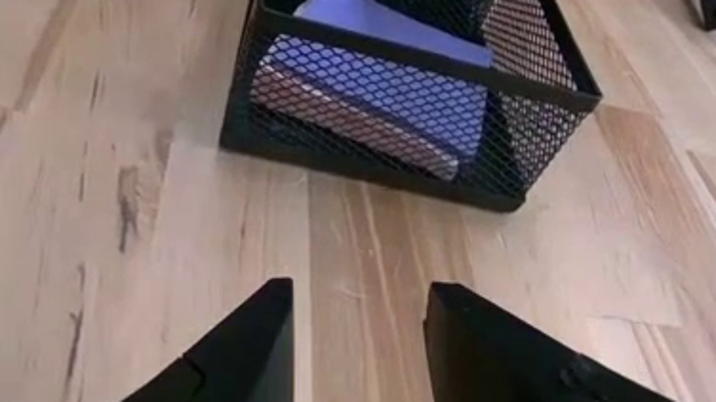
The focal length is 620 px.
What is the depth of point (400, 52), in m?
0.169
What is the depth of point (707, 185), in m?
0.261
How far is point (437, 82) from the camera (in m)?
0.177
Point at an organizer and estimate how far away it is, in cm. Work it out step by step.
Position in the image: (421, 113)
Edges: (249, 6), (594, 84)
Size in the image = sqrt((594 - 249)**2 + (84 - 6)**2) = 354 px
Physical size ~ 10.4 cm
Depth = focal length * physical size / size in the image = 620 * 10.4 / 354 = 18.2 cm
